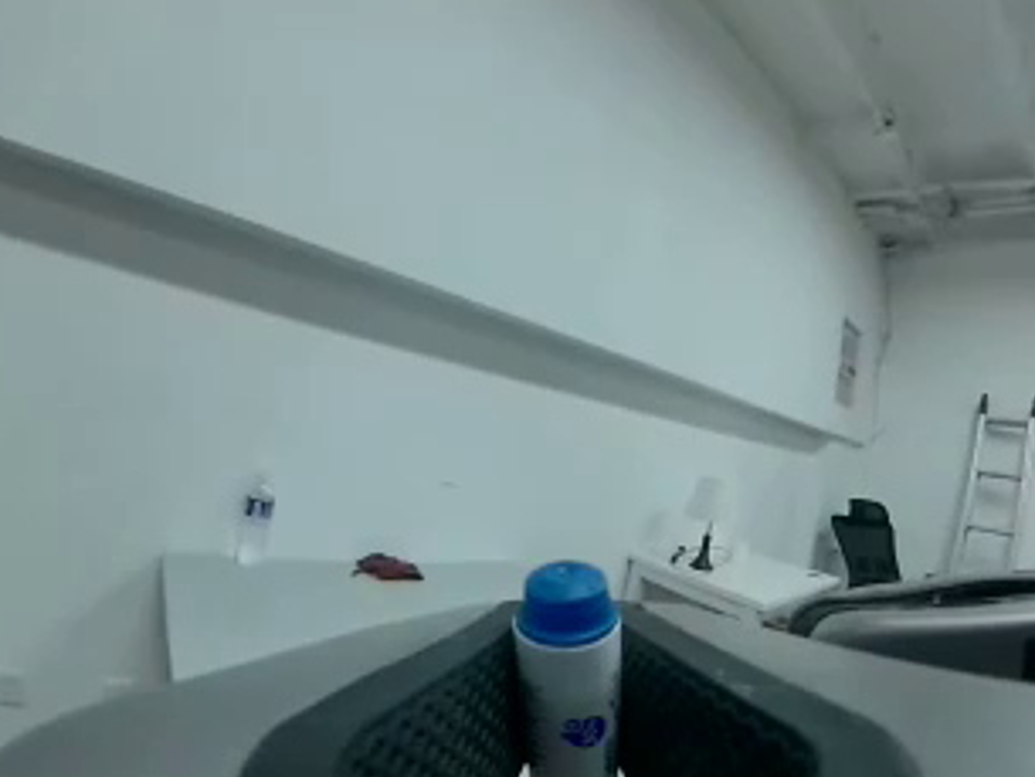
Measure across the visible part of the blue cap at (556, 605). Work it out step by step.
Real size ≈ 1.6 cm
Opposite edges: (524, 605), (612, 605)
Apparent size = 612 - 524 = 88 px
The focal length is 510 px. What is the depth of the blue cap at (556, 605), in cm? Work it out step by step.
Depth = focal length * real size / apparent size = 510 * 1.6 / 88 = 9.3 cm
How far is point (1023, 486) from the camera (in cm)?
232.6
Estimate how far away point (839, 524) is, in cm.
248.3
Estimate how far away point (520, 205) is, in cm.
117.3
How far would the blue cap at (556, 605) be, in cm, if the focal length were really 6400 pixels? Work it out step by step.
Depth = focal length * real size / apparent size = 6400 * 1.6 / 88 = 116.4 cm
